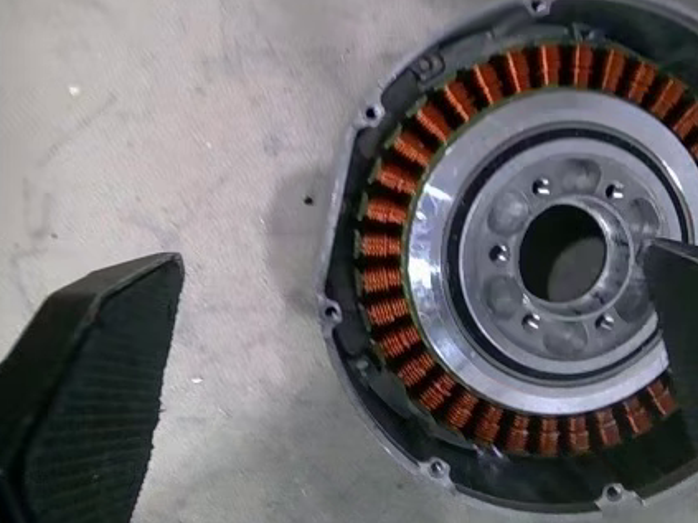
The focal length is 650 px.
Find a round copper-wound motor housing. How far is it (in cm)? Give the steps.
Position in the image: (580, 127)
Opposite edges: (428, 476), (682, 8)
Span in pixels = sqrt((682 - 428)^2 + (476 - 8)^2) = 532 px
True span ≈ 9.4 cm
Depth = focal length * true span / span in pixels = 650 * 9.4 / 532 = 11.5 cm
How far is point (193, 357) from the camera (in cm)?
13.5
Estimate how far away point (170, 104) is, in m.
0.130
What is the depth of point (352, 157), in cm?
11.2
